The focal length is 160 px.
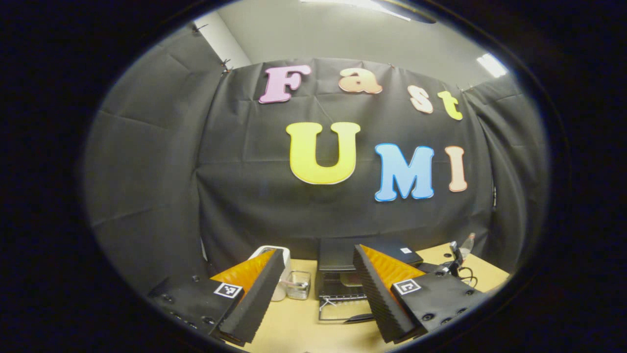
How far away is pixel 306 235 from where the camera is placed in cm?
71.3

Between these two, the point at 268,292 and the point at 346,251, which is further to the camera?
the point at 346,251

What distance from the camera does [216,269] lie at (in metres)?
0.693

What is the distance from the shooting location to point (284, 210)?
708 mm

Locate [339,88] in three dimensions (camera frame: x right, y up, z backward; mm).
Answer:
(144, 573, -722)

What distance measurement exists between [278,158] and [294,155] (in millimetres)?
76

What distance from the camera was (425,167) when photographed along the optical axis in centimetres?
67.3

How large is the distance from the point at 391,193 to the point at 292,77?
914 millimetres

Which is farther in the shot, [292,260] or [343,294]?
[292,260]

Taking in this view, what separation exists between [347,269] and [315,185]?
43.0cm

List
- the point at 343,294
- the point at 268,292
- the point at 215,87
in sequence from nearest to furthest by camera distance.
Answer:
the point at 268,292 → the point at 343,294 → the point at 215,87

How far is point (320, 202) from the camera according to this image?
702 mm

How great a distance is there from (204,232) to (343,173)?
836 millimetres

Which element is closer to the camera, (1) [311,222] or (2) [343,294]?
(2) [343,294]

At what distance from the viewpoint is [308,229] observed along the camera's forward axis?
2.328 feet

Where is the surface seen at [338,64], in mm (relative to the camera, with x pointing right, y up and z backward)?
(158, 819, -728)

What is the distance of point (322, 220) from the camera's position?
2.312 ft

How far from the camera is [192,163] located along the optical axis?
604 mm

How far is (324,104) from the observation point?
2.379 ft

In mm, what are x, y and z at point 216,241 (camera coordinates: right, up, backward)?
(-543, -395, -691)

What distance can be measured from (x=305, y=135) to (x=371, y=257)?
0.681 metres

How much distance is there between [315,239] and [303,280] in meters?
0.257

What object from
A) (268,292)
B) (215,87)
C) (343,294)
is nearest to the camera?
(268,292)
